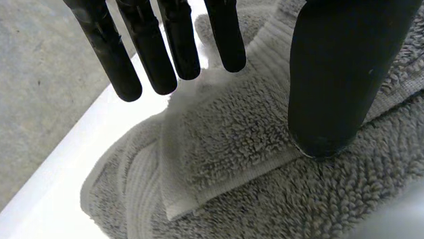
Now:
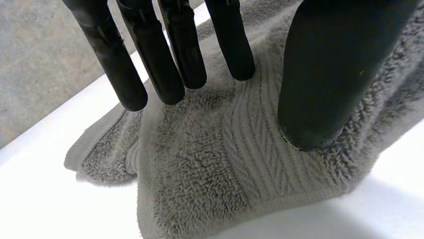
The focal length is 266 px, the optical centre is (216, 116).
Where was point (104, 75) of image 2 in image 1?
[72, 130]
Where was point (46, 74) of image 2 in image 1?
[4, 147]
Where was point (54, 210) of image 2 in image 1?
out of view
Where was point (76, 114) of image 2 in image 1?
[52, 185]
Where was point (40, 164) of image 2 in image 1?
out of view
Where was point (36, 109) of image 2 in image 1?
[2, 190]
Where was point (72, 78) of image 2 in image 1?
[36, 143]
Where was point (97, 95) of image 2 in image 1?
[71, 156]
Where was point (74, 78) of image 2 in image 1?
[38, 143]
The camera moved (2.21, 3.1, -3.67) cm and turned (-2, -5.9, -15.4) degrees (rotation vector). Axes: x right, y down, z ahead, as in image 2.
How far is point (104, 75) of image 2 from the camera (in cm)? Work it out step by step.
Same point in image 1: (72, 130)
Lens distortion: small
Without the rotation = (72, 130) rotated by (2, 5.9, 15.4) degrees = (108, 87)
Disparity in y = 87 − 75 = 12 px
Pixels from centre = 87 − 116 = -29 px
Depth = (focal length × move down − pixels from centre × move ahead) ÷ disparity = (266 × 3.1 − (-29) × (-3.67)) ÷ 12 = (824.6 − 106.43) ÷ 12 = 718.17 ÷ 12 = 59.8 cm
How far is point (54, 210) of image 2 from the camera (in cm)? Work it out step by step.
Same point in image 1: out of view, so can't triangulate
Depth ≈ 25.8 cm
